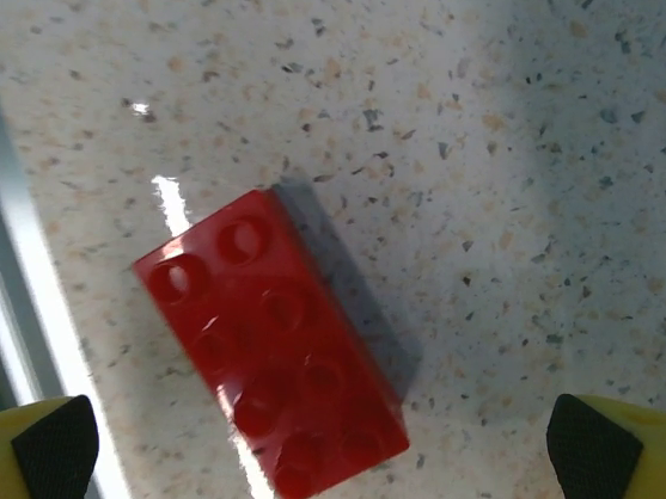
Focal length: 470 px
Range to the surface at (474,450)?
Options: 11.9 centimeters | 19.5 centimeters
11.9 centimeters

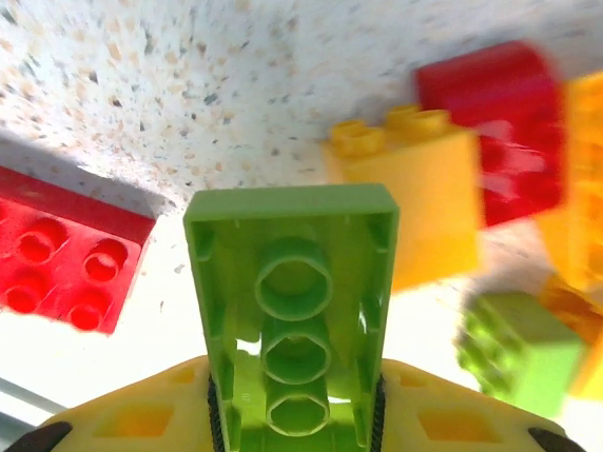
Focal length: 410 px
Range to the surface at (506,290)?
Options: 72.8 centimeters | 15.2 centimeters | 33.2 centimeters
15.2 centimeters

